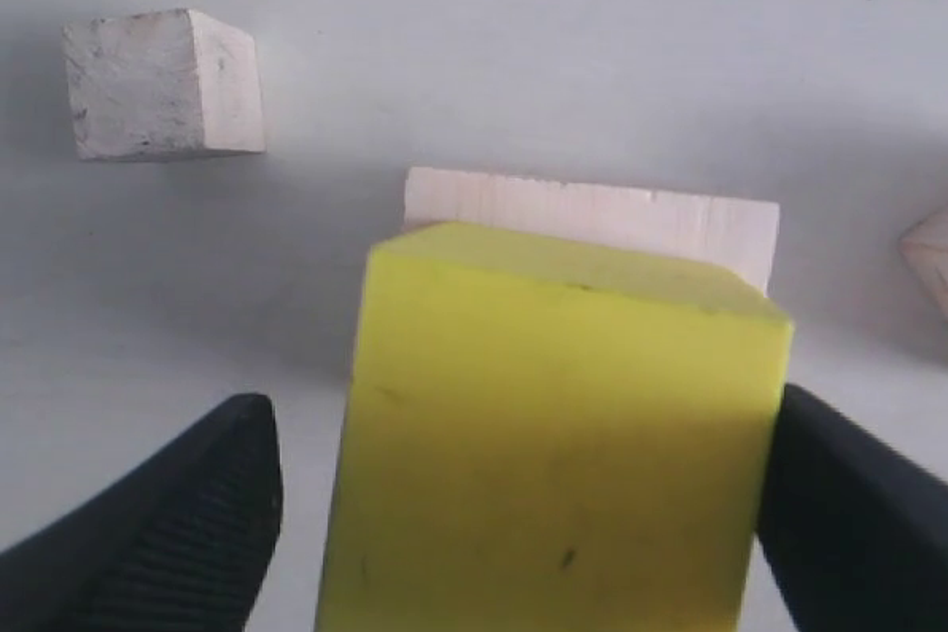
The gap from the gripper tips to the medium pale wood cube at pixel [729, 234] is around 2.8 inches.
With respect to the fingers, the large pale wood cube at pixel [164, 83] is located on the left.
Reaching the yellow cube at pixel [563, 403] means the fingers travel 0.3 inches to the right, 0.5 inches up and 0.3 inches back.
Moving straight along its axis, the tool tip reaches the level of the large pale wood cube at pixel [164, 83] after 4.7 inches.
